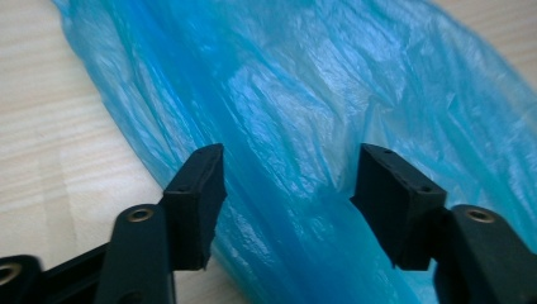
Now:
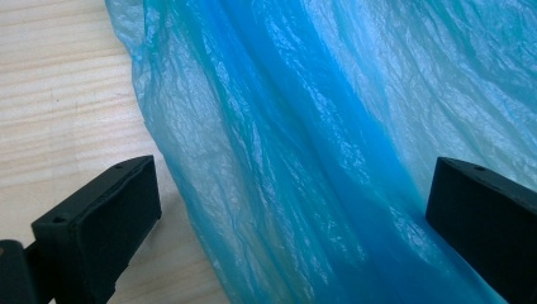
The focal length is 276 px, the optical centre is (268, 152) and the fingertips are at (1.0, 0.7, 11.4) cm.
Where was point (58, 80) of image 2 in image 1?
[41, 118]
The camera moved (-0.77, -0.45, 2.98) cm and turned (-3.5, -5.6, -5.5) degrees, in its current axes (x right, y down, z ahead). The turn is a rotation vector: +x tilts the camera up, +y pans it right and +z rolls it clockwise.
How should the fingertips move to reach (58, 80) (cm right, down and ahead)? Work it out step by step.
In image 1: (41, 118)
Lens distortion: small
Without the rotation = (41, 118) rotated by (3.5, 5.6, 5.5) degrees = (85, 85)
Disparity in x = 85 − 58 = 27 px
Pixels from centre = 85 − 268 = -183 px
Depth = (focal length × move right − pixels from centre × move ahead) ÷ disparity = (276 × (-0.77) − (-183) × 2.98) ÷ 27 = (-212.52 − (-545.34)) ÷ 27 = 332.82 ÷ 27 = 12.3 cm
Right of the camera = (x − centre x) × depth ÷ focal length = (58 − 268) × 12.3 ÷ 276 = -9.4 cm
Down from the camera = (y − centre y) × depth ÷ focal length = (80 − 152) × 12.3 ÷ 276 = -3.2 cm
Offset = (right, down, depth) − fingertips = (-9.4, -3.2, 12.3) − (1.0, 0.7, 11.4) = (-10.4, -3.9, 0.9) cm
Between the fingers? no
